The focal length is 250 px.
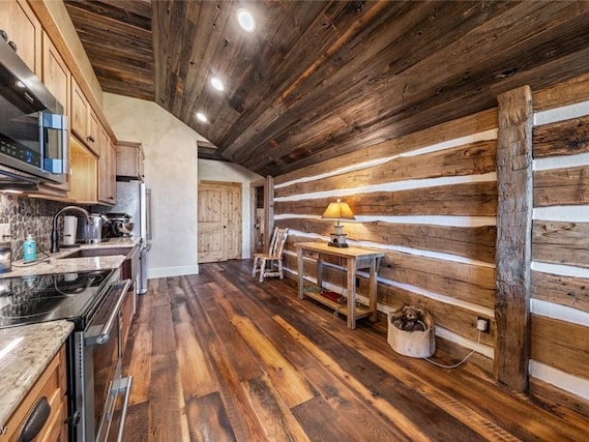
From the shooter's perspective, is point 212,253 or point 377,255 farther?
point 212,253

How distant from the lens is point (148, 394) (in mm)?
1703

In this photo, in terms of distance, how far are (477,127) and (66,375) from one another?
9.41ft

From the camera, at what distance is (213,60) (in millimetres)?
2823

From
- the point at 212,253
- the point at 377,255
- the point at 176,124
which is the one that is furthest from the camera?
the point at 212,253

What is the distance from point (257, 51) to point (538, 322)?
3.14 m

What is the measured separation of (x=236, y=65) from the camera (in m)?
2.73

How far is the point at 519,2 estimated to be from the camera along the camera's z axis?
1402mm

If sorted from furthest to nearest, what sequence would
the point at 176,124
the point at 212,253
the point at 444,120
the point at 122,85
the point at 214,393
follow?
the point at 212,253 > the point at 176,124 > the point at 122,85 > the point at 444,120 > the point at 214,393

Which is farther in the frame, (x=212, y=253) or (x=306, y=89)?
(x=212, y=253)

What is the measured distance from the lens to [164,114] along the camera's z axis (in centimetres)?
473

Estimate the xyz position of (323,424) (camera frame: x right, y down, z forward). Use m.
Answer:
(0.17, 1.24, 1.54)

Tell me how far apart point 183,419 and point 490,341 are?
2280 millimetres

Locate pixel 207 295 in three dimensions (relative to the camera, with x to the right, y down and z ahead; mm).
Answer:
(-1338, 1131, 3751)

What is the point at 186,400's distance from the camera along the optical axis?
5.52 ft

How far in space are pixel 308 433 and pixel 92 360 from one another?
124 centimetres

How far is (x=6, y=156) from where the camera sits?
825 millimetres

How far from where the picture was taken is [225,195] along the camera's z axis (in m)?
6.56

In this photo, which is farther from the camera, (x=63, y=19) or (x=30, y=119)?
(x=63, y=19)

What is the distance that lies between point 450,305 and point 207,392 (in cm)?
211

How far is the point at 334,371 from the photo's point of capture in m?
2.05

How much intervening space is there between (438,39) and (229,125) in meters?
3.16

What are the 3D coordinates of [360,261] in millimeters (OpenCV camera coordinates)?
(708, 439, 2794)
